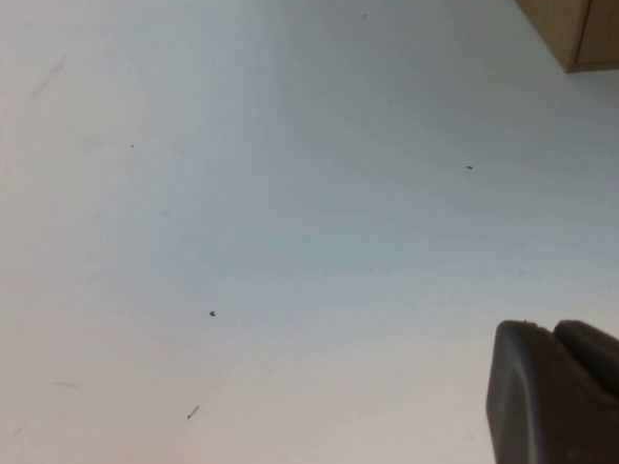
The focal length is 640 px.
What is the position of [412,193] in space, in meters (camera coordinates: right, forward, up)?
(0.056, 0.348, 0.021)

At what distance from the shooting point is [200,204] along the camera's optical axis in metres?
0.36

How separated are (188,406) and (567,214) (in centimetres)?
20.7

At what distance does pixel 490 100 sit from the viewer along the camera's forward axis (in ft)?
1.34

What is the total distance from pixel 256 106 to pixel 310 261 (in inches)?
6.02

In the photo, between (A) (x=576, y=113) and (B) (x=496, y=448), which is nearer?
(B) (x=496, y=448)

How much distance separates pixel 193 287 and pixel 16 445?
9.9cm

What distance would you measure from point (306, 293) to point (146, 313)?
7.5 cm

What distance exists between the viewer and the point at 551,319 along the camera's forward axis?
0.913ft

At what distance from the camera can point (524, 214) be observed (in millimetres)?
329

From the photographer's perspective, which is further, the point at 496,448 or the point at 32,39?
the point at 32,39

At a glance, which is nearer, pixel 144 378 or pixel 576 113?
pixel 144 378

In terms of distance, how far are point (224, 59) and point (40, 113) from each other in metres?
0.14

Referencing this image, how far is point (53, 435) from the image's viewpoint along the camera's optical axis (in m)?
0.26

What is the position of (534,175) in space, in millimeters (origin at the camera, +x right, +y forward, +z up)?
(122, 351, 31)

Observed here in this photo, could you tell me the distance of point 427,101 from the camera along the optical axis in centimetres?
41.4

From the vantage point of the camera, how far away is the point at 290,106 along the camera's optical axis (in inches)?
16.68

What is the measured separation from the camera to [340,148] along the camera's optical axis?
0.38 meters

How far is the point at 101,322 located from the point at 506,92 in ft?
0.93

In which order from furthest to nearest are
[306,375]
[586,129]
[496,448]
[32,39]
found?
[32,39] → [586,129] → [306,375] → [496,448]

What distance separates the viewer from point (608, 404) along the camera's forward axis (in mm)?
89

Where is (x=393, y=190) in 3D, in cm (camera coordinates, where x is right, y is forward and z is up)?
(4.6, 35.1, 2.3)

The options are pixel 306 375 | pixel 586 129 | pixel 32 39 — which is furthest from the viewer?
pixel 32 39
